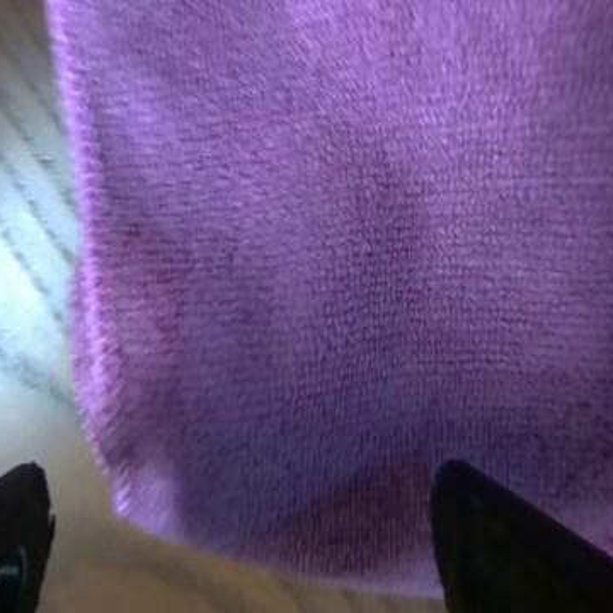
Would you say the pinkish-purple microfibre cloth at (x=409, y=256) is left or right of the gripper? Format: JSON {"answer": "right"}
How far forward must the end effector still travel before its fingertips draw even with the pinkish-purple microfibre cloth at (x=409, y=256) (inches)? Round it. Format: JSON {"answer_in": 1}
